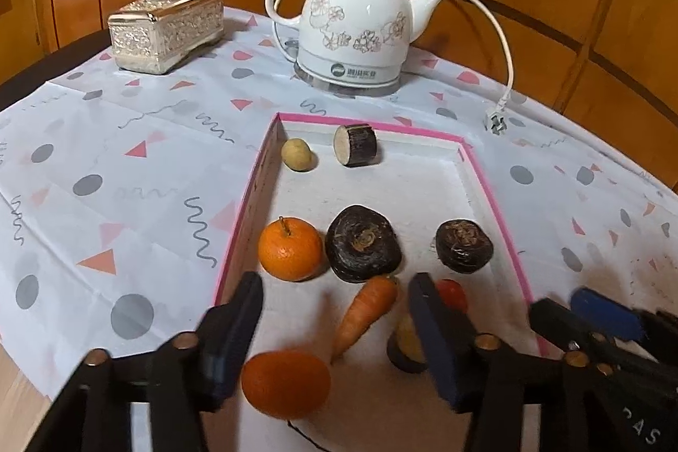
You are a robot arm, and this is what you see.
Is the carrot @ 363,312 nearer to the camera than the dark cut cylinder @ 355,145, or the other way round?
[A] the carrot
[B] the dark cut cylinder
A
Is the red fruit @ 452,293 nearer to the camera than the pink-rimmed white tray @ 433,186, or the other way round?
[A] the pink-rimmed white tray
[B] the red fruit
B
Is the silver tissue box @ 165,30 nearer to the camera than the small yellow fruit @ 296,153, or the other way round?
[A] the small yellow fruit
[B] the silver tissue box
A
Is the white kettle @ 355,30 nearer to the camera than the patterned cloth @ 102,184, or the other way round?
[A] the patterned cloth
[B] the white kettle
A
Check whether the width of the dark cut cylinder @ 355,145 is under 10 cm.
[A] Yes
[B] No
A
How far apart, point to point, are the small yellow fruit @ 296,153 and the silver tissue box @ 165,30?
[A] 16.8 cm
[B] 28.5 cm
B
